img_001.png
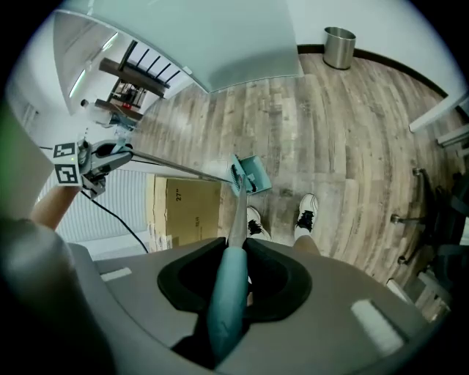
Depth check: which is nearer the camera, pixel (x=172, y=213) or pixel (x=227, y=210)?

pixel (x=172, y=213)

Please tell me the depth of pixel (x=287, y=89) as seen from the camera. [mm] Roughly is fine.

622

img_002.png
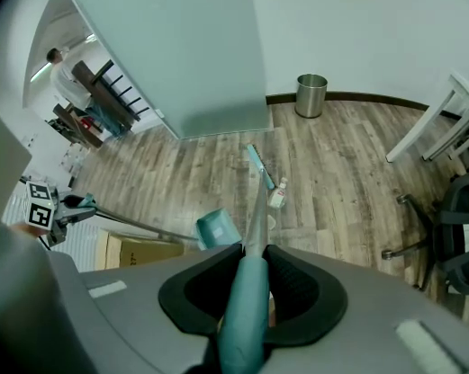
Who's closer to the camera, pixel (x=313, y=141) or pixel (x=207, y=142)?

pixel (x=313, y=141)

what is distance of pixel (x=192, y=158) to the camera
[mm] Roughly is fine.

1143

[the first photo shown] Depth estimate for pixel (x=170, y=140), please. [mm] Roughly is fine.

1219

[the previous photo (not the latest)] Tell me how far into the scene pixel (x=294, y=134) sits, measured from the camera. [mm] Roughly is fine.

619

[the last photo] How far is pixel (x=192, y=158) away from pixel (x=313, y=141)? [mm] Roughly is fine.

991

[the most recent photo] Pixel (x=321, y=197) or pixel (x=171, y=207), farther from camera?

pixel (x=171, y=207)

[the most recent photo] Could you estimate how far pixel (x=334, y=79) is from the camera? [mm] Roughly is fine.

758

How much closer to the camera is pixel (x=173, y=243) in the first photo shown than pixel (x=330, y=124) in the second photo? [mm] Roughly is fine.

375

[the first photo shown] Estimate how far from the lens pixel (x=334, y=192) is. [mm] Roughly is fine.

515

